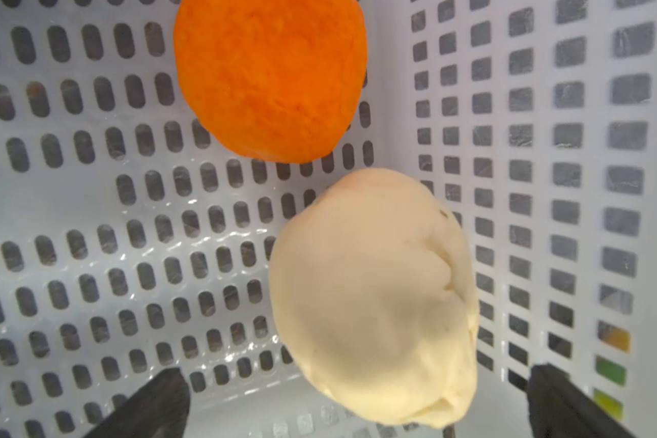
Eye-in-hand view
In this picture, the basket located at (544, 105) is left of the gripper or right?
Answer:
Right.
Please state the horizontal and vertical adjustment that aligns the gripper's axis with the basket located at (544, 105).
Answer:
Right by 5.4 cm; up by 6.6 cm.
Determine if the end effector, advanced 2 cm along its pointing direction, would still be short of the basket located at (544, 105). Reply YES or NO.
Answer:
YES.
